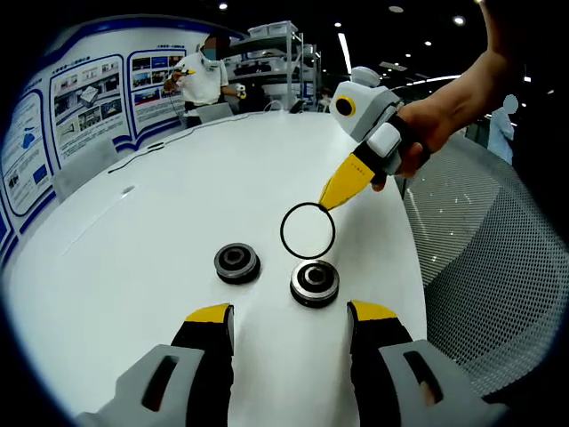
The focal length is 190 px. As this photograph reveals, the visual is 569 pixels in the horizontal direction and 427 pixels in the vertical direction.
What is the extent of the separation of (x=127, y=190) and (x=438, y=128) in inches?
24.78

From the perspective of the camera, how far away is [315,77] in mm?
2821

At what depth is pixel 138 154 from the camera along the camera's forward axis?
2.197 feet

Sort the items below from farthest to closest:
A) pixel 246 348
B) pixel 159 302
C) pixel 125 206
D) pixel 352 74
pixel 125 206, pixel 352 74, pixel 159 302, pixel 246 348

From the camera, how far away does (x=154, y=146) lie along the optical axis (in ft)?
2.345

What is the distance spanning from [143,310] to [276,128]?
0.818 meters

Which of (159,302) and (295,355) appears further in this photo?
(159,302)

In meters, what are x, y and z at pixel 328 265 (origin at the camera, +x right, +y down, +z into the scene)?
(0.037, 0.043, 0.164)

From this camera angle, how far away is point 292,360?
0.365 ft

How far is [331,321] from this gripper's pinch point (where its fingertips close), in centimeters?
4.8

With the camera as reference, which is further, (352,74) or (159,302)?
(352,74)

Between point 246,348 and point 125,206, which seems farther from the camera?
point 125,206

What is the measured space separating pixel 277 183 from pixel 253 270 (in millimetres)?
196

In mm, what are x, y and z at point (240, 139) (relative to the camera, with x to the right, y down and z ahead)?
(-171, -284, 624)

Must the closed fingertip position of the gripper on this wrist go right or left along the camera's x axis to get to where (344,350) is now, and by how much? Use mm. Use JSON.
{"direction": "right", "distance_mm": 40}

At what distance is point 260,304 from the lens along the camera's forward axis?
0.498 ft

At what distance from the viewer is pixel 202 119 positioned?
49.31 inches

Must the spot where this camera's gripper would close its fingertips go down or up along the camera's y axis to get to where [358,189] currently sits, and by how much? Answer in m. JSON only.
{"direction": "up", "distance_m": 0.081}

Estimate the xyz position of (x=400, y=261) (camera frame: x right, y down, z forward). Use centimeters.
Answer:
(12.8, 4.9, 18.4)

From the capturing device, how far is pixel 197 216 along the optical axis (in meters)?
0.255

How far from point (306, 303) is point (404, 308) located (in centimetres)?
9.6

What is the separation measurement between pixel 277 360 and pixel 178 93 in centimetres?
287.6

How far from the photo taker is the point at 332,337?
0.411ft

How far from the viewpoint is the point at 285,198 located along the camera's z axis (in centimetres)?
28.8

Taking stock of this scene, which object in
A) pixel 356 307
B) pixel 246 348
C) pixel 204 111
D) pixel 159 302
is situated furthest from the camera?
pixel 204 111

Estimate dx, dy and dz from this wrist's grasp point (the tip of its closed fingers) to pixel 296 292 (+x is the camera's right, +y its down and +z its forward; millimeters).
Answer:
(4, 2, 31)

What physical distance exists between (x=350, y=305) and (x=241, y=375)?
0.315 feet
